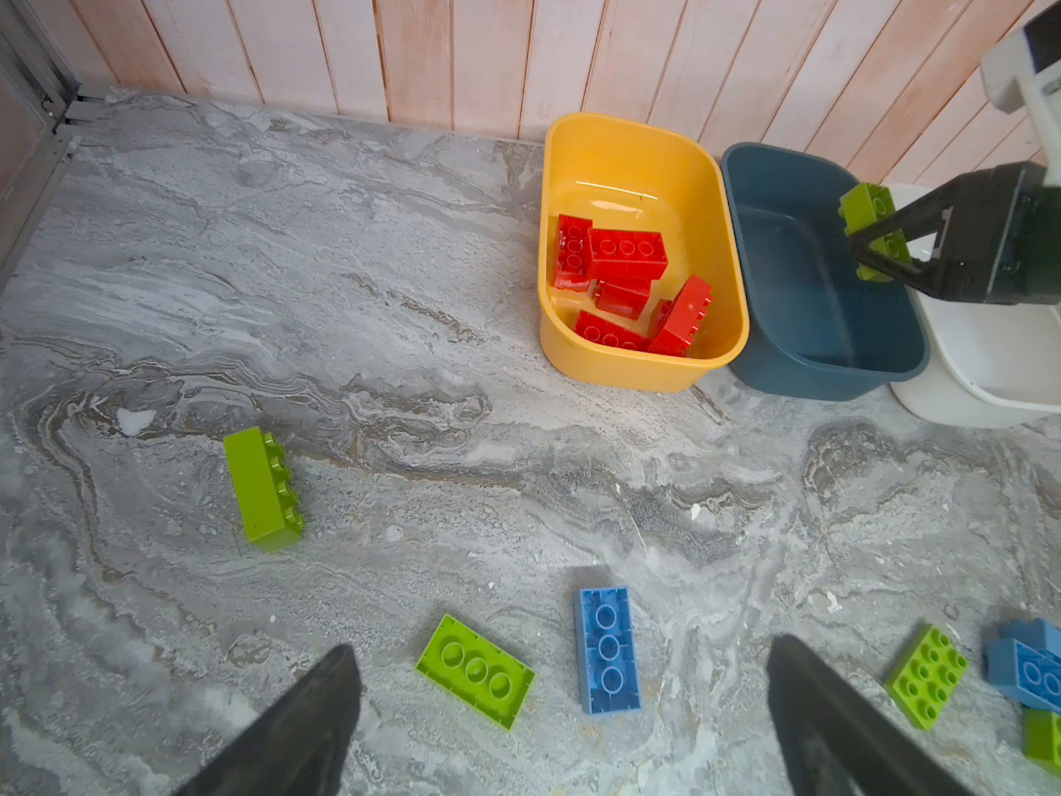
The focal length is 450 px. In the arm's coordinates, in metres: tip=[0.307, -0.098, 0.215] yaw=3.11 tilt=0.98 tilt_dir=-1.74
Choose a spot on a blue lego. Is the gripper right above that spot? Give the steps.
Blue lego: pixel (604, 648)
Where the gripper would land: (501, 662)
Error right in the picture ≈ 0.062 m
Error up in the picture ≈ 0.007 m
Picture right, in the arm's axes = (cos(yaw), sin(yaw)) = (cos(3.11), sin(3.11)) = (-1.000, 0.032)
Picture up, in the arm's axes = (-sin(yaw), cos(yaw)) = (-0.032, -1.000)
Move = error right × picture right + error up × picture up = 0.062 × (-1.000, 0.032) + 0.007 × (-0.032, -1.000) = (-0.062, -0.005) m
New position = tip + move = (0.307, -0.098) + (-0.062, -0.005) = (0.245, -0.103) m
Length of the move = √((-0.062)² + (-0.005)²) = 0.062 m
Lined up (within 0.02 m)? 0.062 ≥ 0.02, so no
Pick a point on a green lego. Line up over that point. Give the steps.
Green lego: pixel (474, 667)
Where the gripper would land: (501, 662)
Error right in the picture ≈ -0.016 m
Error up in the picture ≈ -0.003 m
Picture right, in the arm's axes = (cos(yaw), sin(yaw)) = (cos(3.11), sin(3.11)) = (-1.000, 0.032)
Picture up, in the arm's axes = (-sin(yaw), cos(yaw)) = (-0.032, -1.000)
Move = error right × picture right + error up × picture up = -0.016 × (-1.000, 0.032) + (-0.003) × (-0.032, -1.000) = (0.016, 0.002) m
New position = tip + move = (0.307, -0.098) + (0.016, 0.002) = (0.323, -0.096) m
Length of the move = √(0.016² + 0.002²) = 0.016 m
Already lined up (within 0.02 m)? 0.016 < 0.02, so yes
